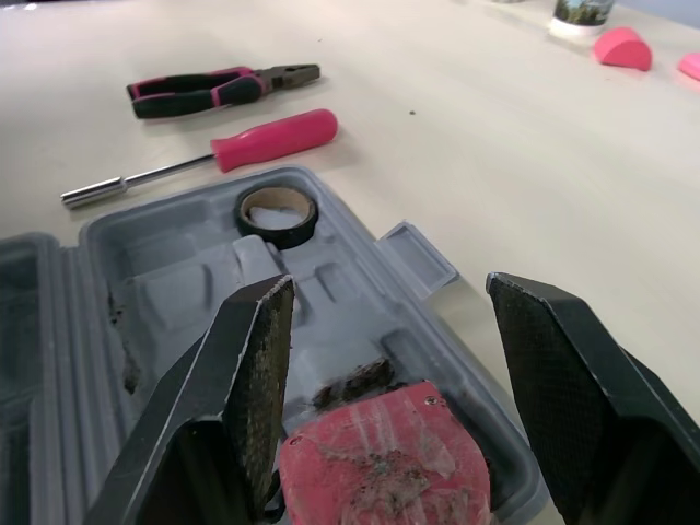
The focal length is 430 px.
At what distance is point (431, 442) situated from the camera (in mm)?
130

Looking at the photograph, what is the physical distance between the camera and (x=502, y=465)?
5.45 inches

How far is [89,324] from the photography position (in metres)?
0.166

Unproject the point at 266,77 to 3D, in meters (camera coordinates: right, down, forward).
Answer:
(-0.065, -0.147, 0.344)

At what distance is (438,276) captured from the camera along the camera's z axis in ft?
0.599

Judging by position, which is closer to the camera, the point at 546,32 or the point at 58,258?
the point at 58,258

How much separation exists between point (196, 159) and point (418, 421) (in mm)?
211

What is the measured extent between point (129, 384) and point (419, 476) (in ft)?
0.342

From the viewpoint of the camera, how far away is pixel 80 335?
163mm

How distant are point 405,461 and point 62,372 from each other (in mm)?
124

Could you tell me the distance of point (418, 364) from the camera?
0.163m

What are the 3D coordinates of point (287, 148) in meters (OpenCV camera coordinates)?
(-0.039, -0.073, 0.278)

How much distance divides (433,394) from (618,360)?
88mm

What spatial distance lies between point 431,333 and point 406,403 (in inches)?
1.27

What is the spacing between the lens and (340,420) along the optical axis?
14.0 centimetres

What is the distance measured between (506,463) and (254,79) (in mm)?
315

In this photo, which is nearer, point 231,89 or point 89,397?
point 89,397

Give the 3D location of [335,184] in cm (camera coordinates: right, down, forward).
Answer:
(-0.7, -4.6, 25.5)

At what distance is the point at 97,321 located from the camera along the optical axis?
0.167 metres

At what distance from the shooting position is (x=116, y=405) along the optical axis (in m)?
0.144

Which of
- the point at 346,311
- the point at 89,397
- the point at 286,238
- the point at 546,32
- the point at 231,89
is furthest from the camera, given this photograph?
the point at 546,32

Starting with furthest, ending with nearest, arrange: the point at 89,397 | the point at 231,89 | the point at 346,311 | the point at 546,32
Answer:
1. the point at 546,32
2. the point at 231,89
3. the point at 346,311
4. the point at 89,397

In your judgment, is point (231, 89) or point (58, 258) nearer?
point (58, 258)
